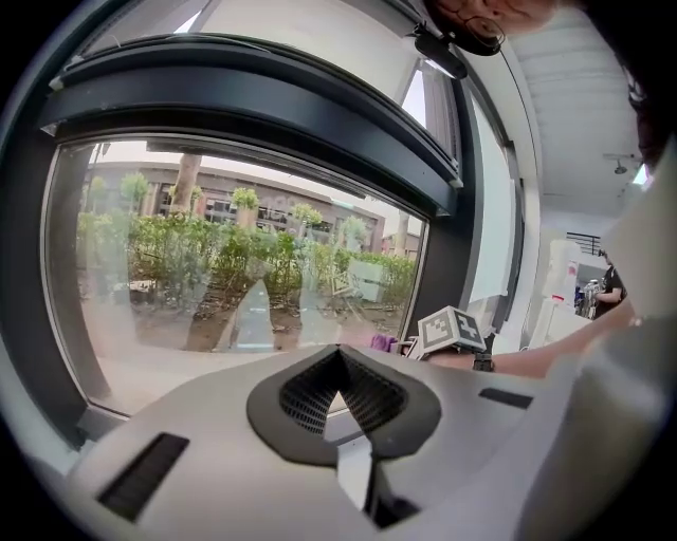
Query: Does this frame include the cloth? Reply YES or NO.
Result: YES
